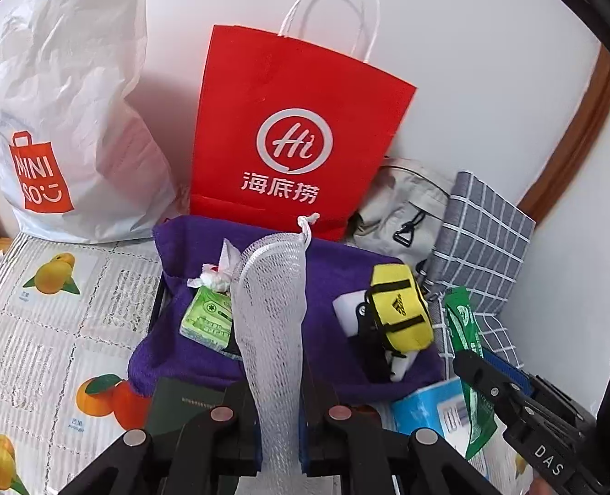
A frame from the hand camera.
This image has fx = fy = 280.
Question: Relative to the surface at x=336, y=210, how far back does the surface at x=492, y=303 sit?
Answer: By about 7.1 cm.

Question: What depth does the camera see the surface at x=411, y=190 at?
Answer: The camera is 39.4 cm from the surface at x=411, y=190.

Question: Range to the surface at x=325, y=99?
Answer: About 27.5 cm.

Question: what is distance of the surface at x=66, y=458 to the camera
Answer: About 12.5 cm from the camera.

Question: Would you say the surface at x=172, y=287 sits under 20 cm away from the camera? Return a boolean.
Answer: False

